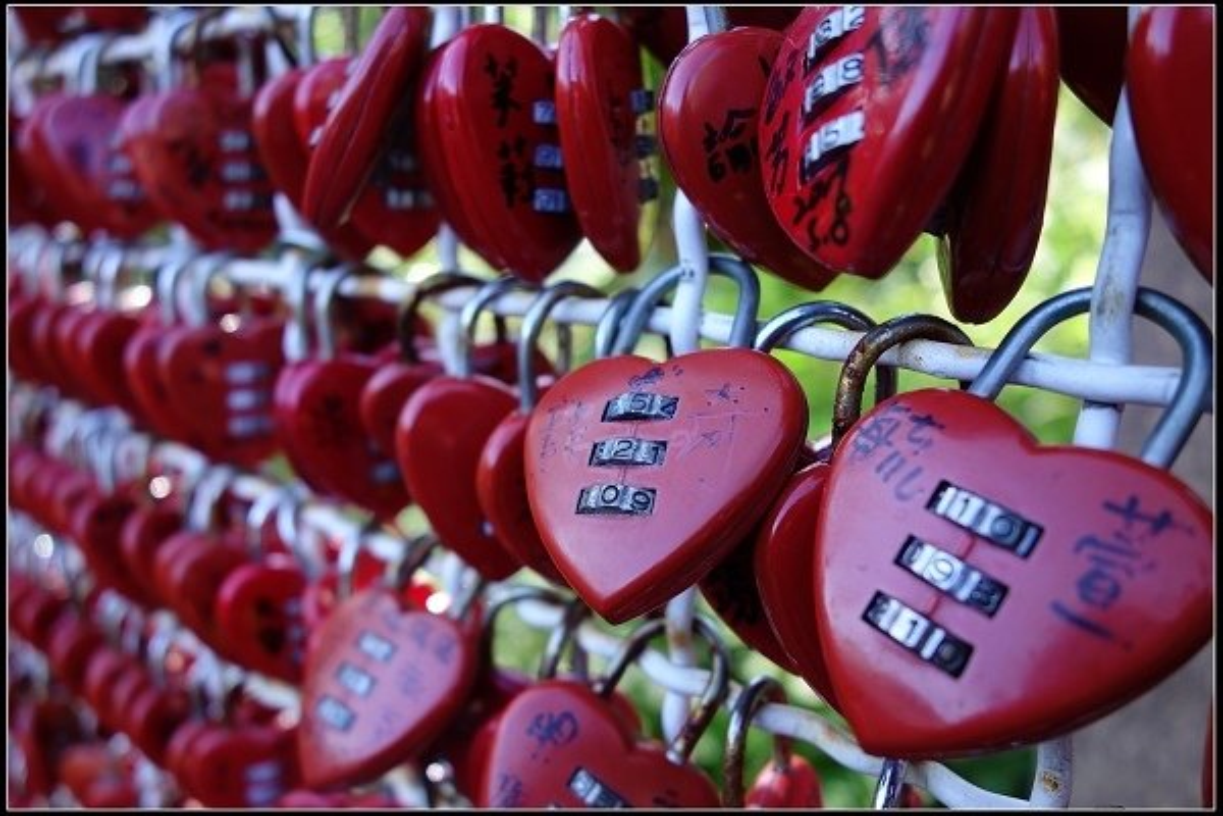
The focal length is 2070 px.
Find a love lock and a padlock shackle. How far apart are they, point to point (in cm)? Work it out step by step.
Love lock: pixel (1005, 559), depth: about 33.5 cm
Padlock shackle: pixel (1146, 309), depth: about 35.2 cm
Gap across the image: about 5.0 cm
Depth gap = 35.2 - 33.5 = 1.7 cm
Straight-line distance = sqrt(gap across the image^2 + depth gap^2) = sqrt(5.0^2 + 1.7^2) = 5.3 cm
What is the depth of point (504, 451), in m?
0.449
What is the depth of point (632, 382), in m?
0.408
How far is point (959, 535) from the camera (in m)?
0.340
